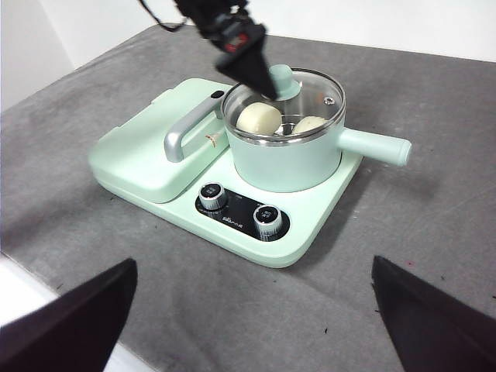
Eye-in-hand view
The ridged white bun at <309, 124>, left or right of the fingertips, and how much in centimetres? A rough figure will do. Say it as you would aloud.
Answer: Right by seven centimetres.
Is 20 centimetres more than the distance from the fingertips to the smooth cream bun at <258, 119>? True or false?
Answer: False.
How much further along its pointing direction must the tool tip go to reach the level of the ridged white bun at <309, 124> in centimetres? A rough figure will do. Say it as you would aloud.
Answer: Thirty-two centimetres.
